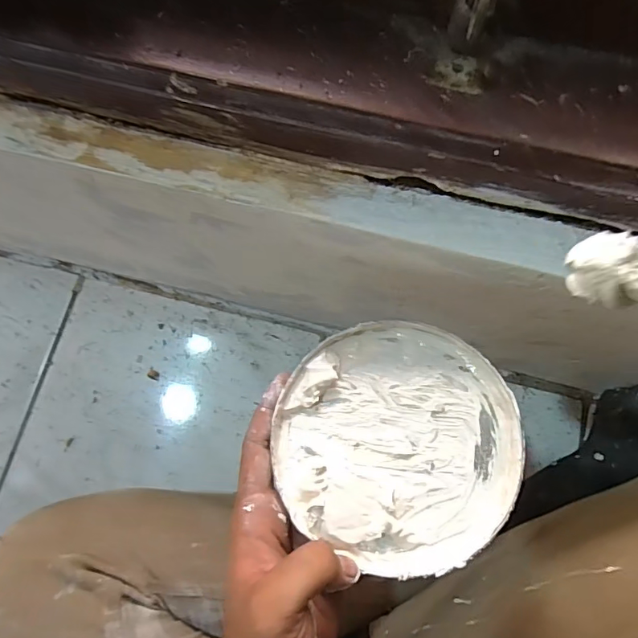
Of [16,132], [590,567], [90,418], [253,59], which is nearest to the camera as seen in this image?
[253,59]

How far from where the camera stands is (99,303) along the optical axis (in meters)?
0.599

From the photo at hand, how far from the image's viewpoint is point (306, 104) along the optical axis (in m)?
0.267

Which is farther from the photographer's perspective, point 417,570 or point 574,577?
point 574,577

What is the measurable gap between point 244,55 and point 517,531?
431 mm

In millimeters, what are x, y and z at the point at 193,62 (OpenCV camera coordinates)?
(-71, -145, 272)

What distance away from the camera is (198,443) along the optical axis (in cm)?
55.7

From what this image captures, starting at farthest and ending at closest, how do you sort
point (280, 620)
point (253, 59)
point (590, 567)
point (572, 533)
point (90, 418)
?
1. point (90, 418)
2. point (572, 533)
3. point (590, 567)
4. point (253, 59)
5. point (280, 620)

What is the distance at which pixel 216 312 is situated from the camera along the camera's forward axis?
23.23 inches

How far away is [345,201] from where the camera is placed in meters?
0.296

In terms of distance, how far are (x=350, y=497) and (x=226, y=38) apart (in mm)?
278

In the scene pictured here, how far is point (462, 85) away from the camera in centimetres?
26.5

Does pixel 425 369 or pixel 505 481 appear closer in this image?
pixel 505 481

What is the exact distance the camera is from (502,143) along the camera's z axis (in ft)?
0.846

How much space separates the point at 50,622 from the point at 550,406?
0.510 meters

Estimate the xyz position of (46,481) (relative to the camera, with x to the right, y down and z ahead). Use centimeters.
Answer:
(-30.7, 18.3, 54.3)

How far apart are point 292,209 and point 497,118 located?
0.413 ft

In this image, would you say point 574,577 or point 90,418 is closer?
point 574,577

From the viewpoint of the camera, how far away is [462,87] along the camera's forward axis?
26.5 centimetres

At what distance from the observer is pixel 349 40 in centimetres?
27.4

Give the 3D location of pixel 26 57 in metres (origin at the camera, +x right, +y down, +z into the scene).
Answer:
(-0.171, -0.153, 0.282)

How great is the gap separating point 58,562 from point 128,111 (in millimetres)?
299

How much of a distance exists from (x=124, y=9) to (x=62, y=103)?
72 millimetres
